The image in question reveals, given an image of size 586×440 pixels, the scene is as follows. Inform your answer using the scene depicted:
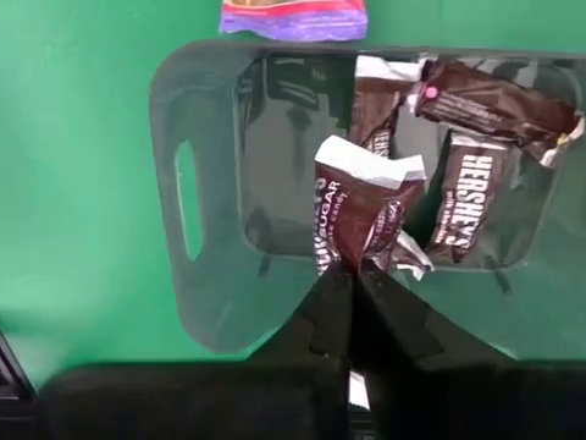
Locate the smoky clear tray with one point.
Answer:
(204,246)

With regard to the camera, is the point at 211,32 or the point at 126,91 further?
the point at 126,91

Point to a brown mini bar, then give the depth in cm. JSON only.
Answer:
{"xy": [355, 213], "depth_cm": 10.5}

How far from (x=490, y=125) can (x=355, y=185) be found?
0.391ft

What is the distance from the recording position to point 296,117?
215 millimetres

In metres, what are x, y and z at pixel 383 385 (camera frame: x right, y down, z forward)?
(0.018, 0.033, 0.078)

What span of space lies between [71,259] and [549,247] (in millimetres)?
306

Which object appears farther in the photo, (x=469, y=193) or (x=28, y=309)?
(x=28, y=309)

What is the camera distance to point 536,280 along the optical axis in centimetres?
21.8

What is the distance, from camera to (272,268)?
24.5cm

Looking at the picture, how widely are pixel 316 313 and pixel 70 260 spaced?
26.4 centimetres

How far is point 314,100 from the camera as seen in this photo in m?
0.21

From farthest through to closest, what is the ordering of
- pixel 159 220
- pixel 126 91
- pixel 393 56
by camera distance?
pixel 159 220 > pixel 126 91 > pixel 393 56

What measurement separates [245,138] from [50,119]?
0.12 m

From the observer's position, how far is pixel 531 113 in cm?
18.3

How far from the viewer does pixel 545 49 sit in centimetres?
18.6

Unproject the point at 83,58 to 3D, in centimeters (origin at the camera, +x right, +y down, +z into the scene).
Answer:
(-11.3, -8.8, 21.9)

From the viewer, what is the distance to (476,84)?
18.1 centimetres

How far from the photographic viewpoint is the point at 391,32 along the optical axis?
192 millimetres
